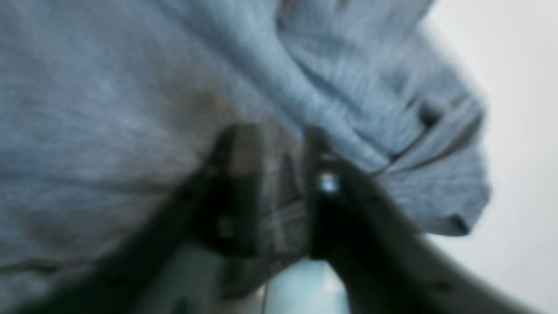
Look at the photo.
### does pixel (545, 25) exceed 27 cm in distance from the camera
No

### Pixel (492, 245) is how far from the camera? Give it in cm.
19 cm

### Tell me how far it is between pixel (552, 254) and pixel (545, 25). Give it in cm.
14 cm

